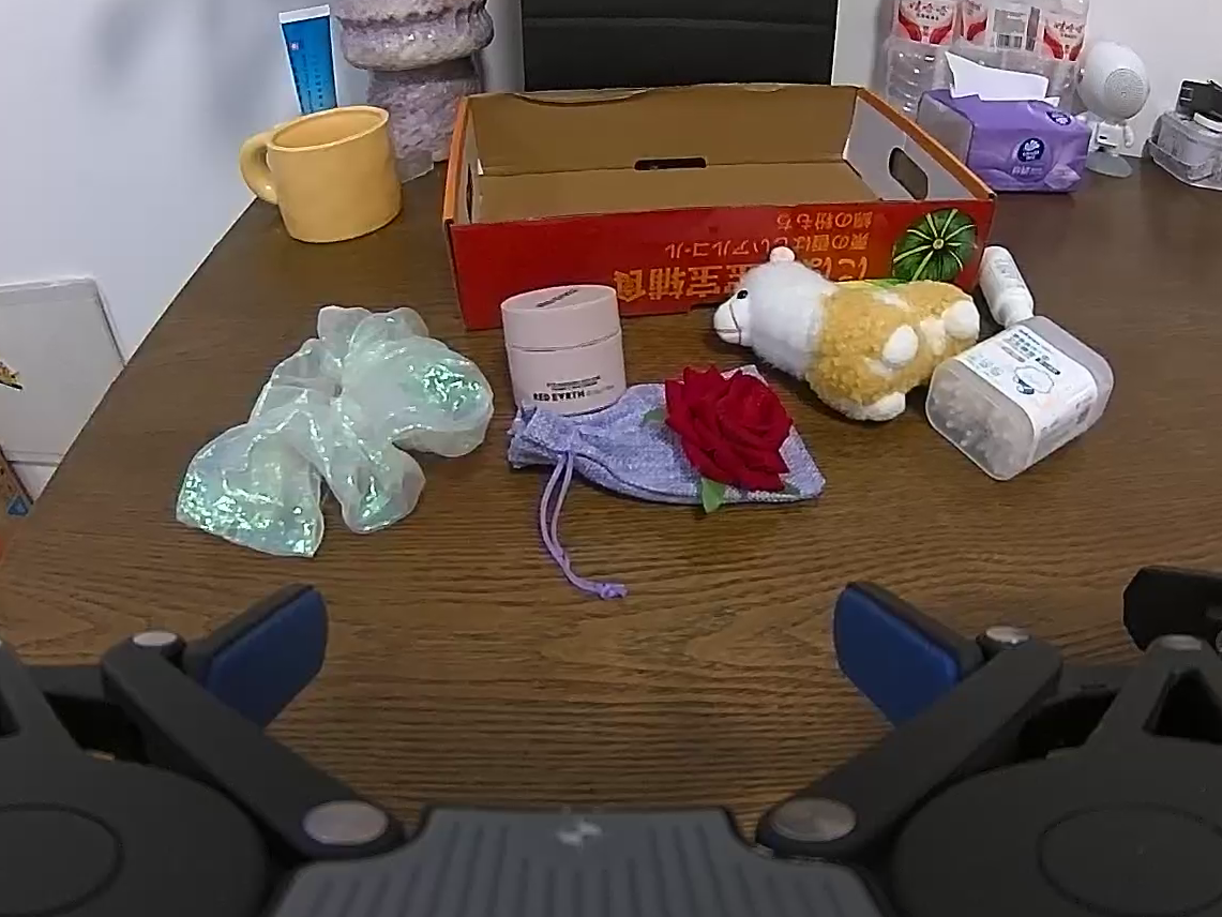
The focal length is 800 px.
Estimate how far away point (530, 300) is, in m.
0.385
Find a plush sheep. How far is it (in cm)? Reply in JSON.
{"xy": [848, 333], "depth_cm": 36.2}
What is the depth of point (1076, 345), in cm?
36.0
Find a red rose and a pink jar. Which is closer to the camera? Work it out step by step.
Red rose: pixel (730, 424), depth ≈ 32.6 cm
Pink jar: pixel (564, 351), depth ≈ 36.6 cm
Comparison: 32.6 < 36.6
Answer: red rose
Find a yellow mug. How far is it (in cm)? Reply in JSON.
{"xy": [329, 189], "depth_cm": 54.8}
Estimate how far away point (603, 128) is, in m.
0.624
